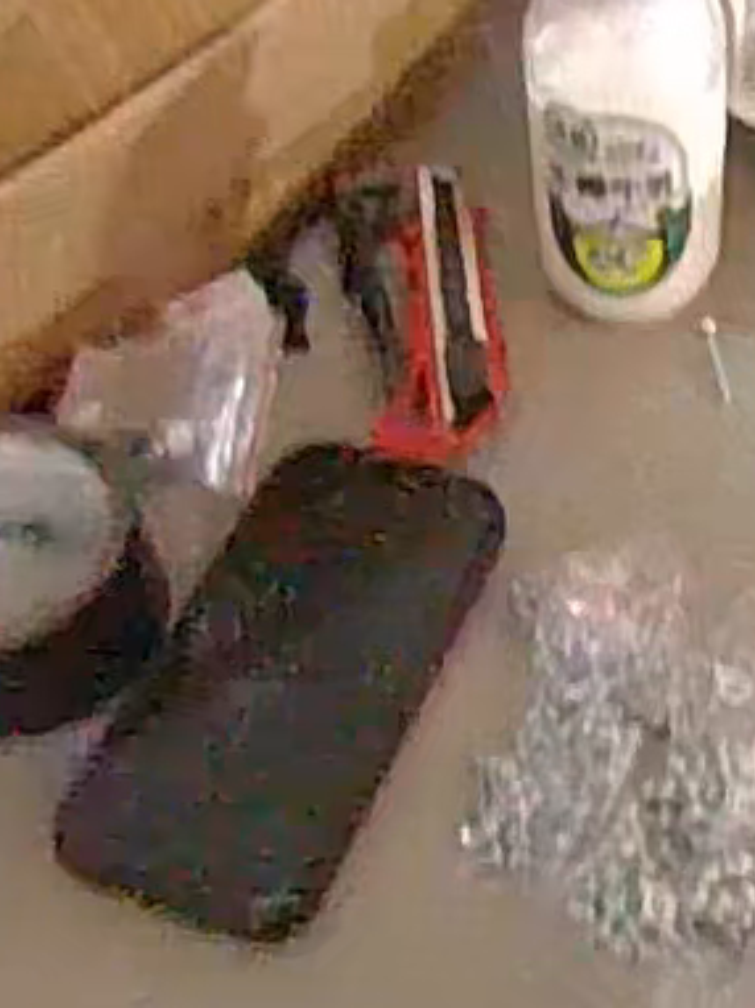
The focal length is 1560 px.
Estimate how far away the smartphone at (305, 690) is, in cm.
47.9
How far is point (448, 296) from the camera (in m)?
0.55
